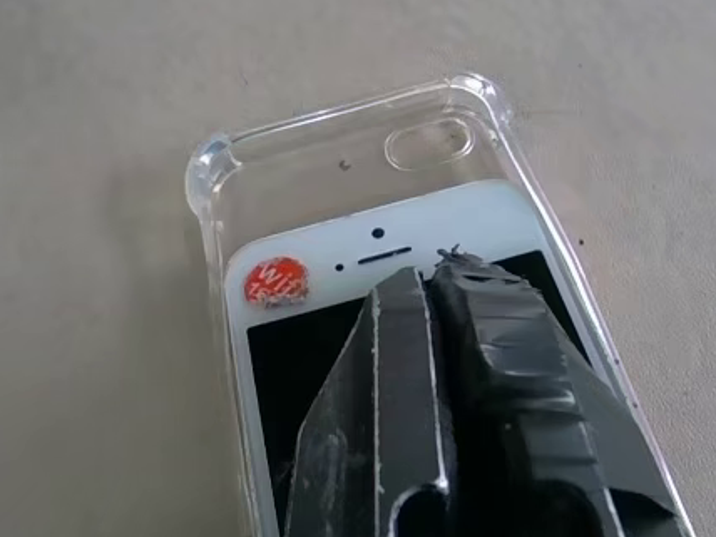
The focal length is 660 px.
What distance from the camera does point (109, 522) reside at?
101 millimetres

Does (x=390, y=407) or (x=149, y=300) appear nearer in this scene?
(x=390, y=407)

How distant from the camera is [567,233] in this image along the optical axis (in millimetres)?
113

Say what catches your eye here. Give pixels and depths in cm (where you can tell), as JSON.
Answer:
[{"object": "white smartphone", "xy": [338, 273], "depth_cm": 10.6}, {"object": "clear plastic phone case", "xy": [338, 143]}]

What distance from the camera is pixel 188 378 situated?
0.361 feet

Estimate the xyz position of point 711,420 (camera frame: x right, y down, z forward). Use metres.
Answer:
(0.052, 0.022, 0.097)

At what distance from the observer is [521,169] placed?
0.117 meters

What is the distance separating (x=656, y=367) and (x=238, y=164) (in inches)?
3.15

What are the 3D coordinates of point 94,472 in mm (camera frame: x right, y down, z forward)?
(-41, 32, 105)

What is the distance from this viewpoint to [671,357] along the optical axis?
0.334ft

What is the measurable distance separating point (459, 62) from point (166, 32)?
0.062m

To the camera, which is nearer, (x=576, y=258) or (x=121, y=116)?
(x=576, y=258)

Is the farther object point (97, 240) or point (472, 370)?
point (97, 240)

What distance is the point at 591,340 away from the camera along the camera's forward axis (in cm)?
9.8

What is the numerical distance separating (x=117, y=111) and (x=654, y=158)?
0.103m

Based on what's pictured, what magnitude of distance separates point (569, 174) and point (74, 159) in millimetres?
94

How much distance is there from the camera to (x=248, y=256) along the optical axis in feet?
0.352

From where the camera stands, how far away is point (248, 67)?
0.132 m
